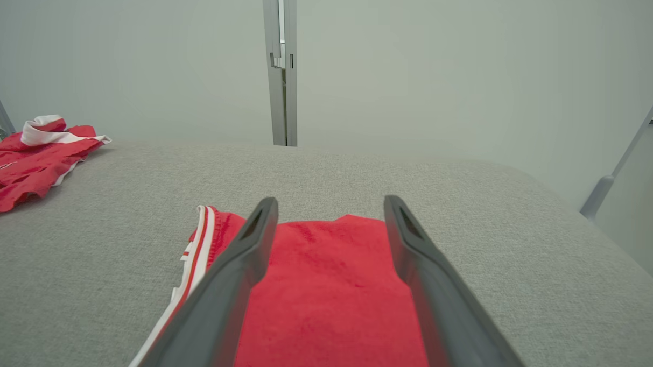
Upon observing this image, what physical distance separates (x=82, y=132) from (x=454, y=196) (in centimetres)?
65.1

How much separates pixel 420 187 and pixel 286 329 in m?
0.283

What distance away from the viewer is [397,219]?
0.093m

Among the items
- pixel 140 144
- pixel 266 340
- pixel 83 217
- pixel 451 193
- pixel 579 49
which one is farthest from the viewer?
pixel 579 49

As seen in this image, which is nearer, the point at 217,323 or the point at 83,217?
the point at 217,323

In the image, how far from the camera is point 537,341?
209 mm

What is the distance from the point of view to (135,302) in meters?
0.213

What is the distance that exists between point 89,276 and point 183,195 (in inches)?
5.09

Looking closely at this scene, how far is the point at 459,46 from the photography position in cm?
66.1

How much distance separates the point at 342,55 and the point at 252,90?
271 mm

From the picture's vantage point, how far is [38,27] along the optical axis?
70.1cm

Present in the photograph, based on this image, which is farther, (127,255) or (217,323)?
(127,255)

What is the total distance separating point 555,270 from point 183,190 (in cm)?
43.9

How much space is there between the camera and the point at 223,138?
830 mm

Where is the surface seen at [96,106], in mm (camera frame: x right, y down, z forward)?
(-744, -248, 815)

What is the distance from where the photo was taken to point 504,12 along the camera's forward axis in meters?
0.617

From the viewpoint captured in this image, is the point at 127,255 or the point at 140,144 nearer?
the point at 127,255

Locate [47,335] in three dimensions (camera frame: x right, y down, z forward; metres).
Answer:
(-0.217, 0.119, 0.188)

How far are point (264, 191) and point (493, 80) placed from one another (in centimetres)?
68.5

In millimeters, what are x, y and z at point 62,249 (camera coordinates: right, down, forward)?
(-265, 67, 250)

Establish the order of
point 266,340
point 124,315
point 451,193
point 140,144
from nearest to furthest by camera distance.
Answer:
point 266,340 → point 124,315 → point 451,193 → point 140,144

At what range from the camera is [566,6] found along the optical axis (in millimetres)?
597

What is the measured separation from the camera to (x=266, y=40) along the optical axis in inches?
27.02
